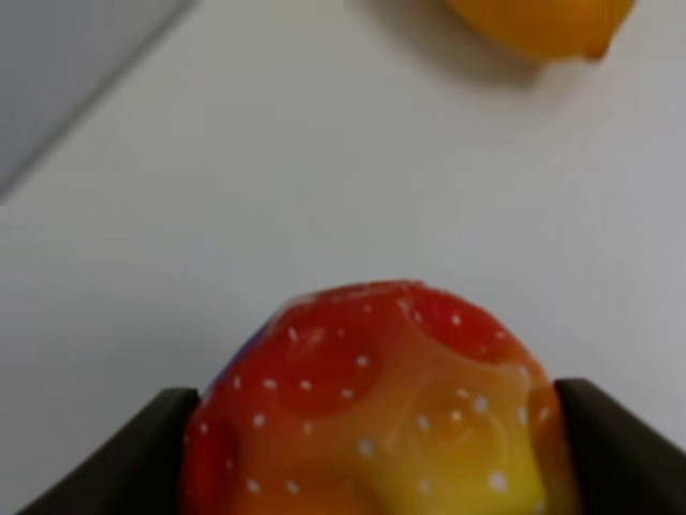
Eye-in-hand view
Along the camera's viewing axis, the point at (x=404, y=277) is 0.222 meters out.
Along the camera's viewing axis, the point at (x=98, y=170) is 0.223 meters out.
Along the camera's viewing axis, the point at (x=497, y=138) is 0.225 meters out.
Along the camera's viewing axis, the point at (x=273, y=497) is 0.081 meters out.
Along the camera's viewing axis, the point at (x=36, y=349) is 0.216 meters out.
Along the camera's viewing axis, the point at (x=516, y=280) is 0.220 meters out.
